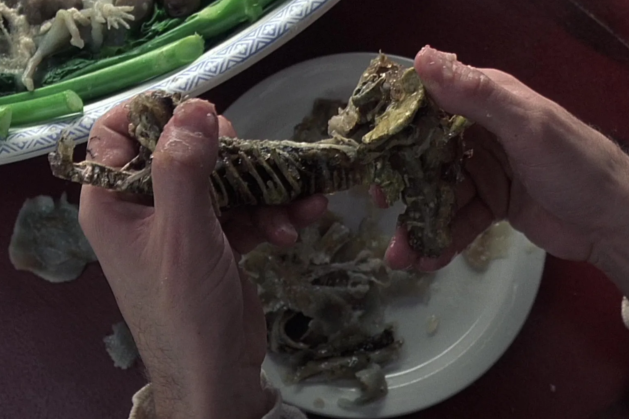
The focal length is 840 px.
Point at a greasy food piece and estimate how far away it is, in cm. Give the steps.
Position in the image: (329, 165)
Edge pixels: (49, 155), (461, 155)
Size in pixels = 461 - 49 = 412 px
True size: about 19.1 cm
Distance = focal length * true size / size in pixels = 840 * 19.1 / 412 = 38.9 cm
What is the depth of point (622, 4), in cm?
54.6
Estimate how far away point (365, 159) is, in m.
0.393
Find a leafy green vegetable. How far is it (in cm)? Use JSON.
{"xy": [121, 72], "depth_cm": 49.6}
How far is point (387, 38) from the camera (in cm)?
53.3
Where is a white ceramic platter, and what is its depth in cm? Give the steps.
Position in the image: (454, 287)
Edge pixels: (283, 72), (466, 384)
Size in pixels = sqrt((466 - 283)^2 + (384 - 72)^2) = 362 px
True size: about 20.5 cm
Distance = focal length * true size / size in pixels = 840 * 20.5 / 362 = 47.6 cm
